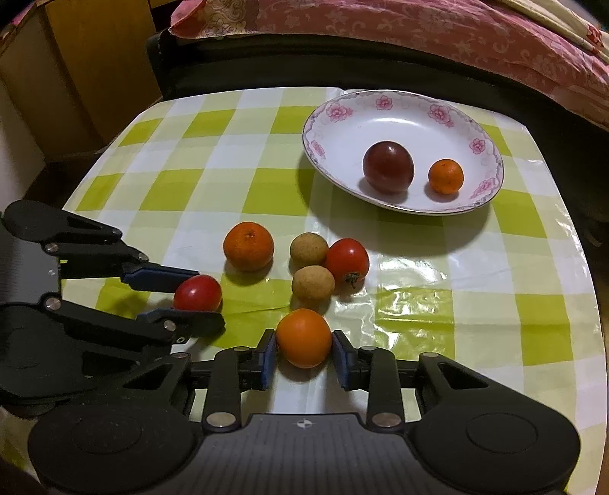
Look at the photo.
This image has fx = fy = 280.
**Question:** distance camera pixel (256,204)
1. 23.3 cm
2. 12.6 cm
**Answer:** 1

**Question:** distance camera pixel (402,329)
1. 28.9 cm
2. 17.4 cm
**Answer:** 2

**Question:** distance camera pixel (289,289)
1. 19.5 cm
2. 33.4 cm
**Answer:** 1

